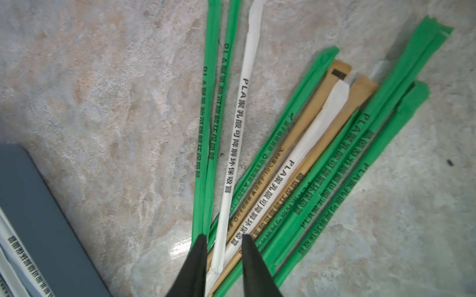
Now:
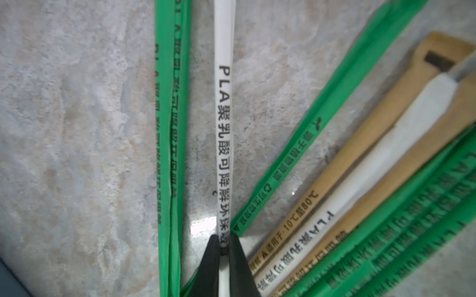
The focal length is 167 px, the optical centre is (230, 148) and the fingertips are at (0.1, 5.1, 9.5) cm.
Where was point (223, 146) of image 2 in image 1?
[238, 122]
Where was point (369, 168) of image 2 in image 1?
[311, 133]
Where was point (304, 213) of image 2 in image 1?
[276, 162]
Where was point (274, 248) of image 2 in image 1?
[259, 187]
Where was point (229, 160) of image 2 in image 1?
[240, 131]
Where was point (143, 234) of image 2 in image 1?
[172, 187]
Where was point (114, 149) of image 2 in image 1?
[159, 127]
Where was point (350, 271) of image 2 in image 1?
[307, 200]
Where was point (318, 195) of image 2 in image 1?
[284, 150]
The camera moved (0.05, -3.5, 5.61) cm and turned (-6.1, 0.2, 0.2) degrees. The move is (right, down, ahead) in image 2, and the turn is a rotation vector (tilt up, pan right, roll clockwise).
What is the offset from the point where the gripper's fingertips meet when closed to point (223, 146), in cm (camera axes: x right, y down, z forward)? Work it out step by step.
In image 1: (238, 122)
Lens distortion: small, but non-square pixels can throw off triangulation
Estimated depth ≈ 7.8 cm
Right of the camera = (x - centre x) * depth / focal length = (223 - 230) * 7.8 / 167 = -0.3 cm
Down from the camera = (y - centre y) * depth / focal length = (146 - 148) * 7.8 / 167 = -0.1 cm
Offset = (right, down, depth) - fingertips = (-0.3, -0.1, 7.8) - (0.1, 5.1, 9.5) = (-0.4, -5.2, -1.7) cm
Between the fingers? no
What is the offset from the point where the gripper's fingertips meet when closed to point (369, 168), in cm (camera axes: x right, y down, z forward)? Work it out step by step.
In image 1: (311, 133)
Lens distortion: small
Without the rotation = (311, 133) rotated by (6.1, -0.2, -0.2) degrees = (311, 115)
Disparity in x = 311 - 369 = -58 px
Pixels from centre = 311 - 230 = 81 px
Depth = (focal length * move right - pixels from centre * move ahead) / disparity = (167 * 0.05 - 81 * 5.61) / (-58) = (8.35 - 454.41) / (-58) = -446.06 / (-58) = 7.7 cm
Right of the camera = (x - centre x) * depth / focal length = (369 - 230) * 7.7 / 167 = 6.4 cm
Down from the camera = (y - centre y) * depth / focal length = (168 - 148) * 7.7 / 167 = 0.9 cm
Offset = (right, down, depth) - fingertips = (6.4, 0.9, 7.7) - (0.1, 5.1, 9.5) = (6.3, -4.2, -1.8) cm
Between the fingers? no
